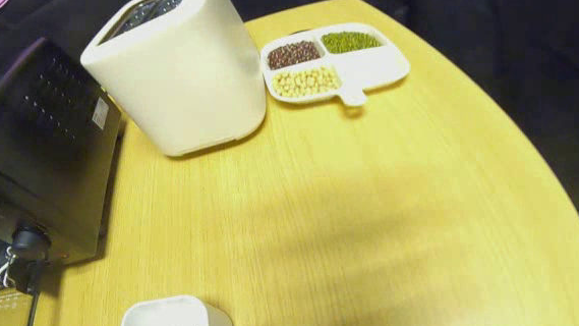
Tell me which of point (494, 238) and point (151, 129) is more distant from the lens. Point (151, 129)
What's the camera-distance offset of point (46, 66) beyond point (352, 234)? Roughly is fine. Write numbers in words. Five centimetres
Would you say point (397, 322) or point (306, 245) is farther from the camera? Point (306, 245)
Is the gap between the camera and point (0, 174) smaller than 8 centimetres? No
